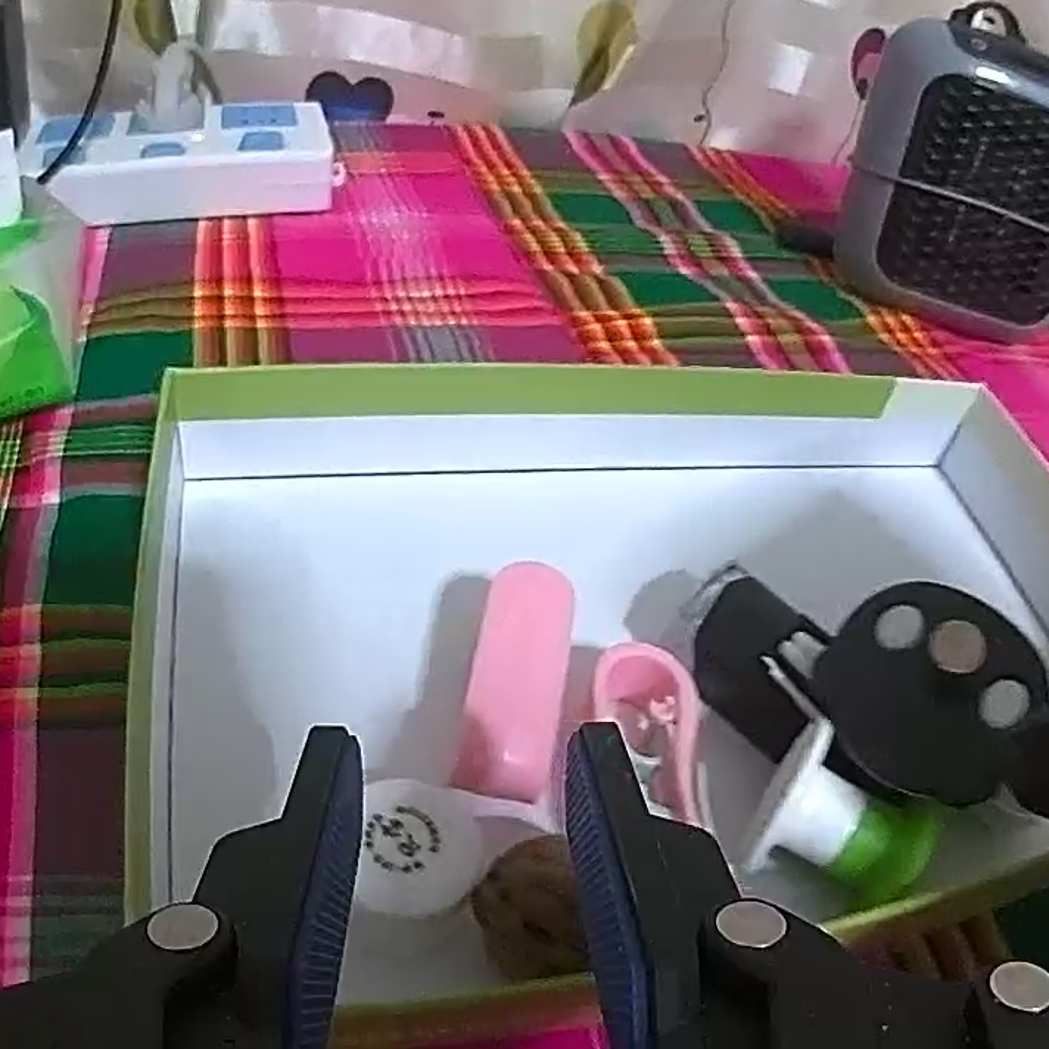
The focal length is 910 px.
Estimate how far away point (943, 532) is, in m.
0.251
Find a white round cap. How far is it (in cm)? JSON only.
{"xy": [404, 846], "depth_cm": 14.4}
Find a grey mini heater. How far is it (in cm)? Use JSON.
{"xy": [980, 199], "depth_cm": 31.6}
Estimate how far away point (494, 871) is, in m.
0.139
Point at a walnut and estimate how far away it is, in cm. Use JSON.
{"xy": [528, 918], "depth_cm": 13.2}
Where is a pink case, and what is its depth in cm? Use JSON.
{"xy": [522, 681], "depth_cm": 16.8}
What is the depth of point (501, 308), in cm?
31.5
